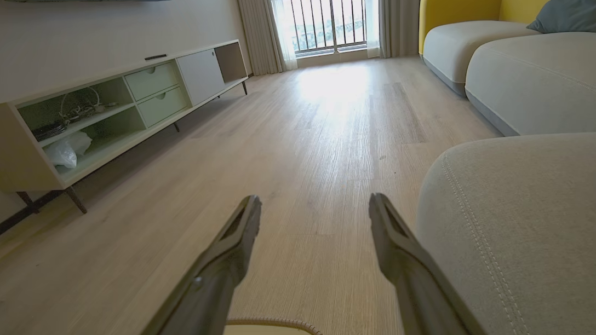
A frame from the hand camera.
[request] Guess how far the spot at pixel (337, 296) is from the lens.
[1] 0.31 meters [2] 0.64 meters [3] 0.44 meters
[reply] [2] 0.64 meters
[request] If I'm looking through this camera, how far away is the balcony door at pixel (334, 11)?
[1] 3.19 meters [2] 2.04 meters
[reply] [1] 3.19 meters
[request] From the camera, how far is the low TV cabinet at pixel (98, 110)?
[1] 1.36 meters [2] 0.36 meters [3] 0.18 meters [4] 0.70 meters
[reply] [1] 1.36 meters
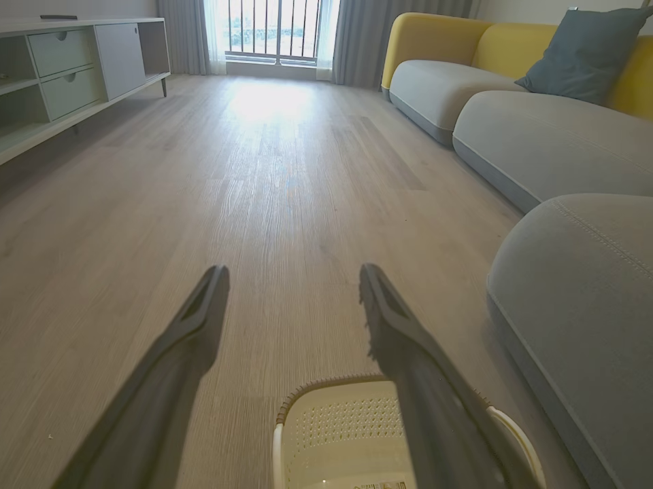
[request] Guess how far the blue-grey pillow at pixel (584, 47) is from the lens.
[1] 2.18 meters [2] 1.48 meters [3] 3.21 meters [4] 1.00 meters
[reply] [2] 1.48 meters
[request] If I'm looking through this camera, how far away is the spot at pixel (456, 318)?
[1] 0.30 meters [2] 0.81 meters [3] 1.34 meters [4] 0.49 meters
[reply] [2] 0.81 meters
[request] From the camera, how far is the spot at pixel (507, 347)?
[1] 6.04 meters [2] 2.92 meters [3] 1.42 meters [4] 0.69 meters
[reply] [4] 0.69 meters
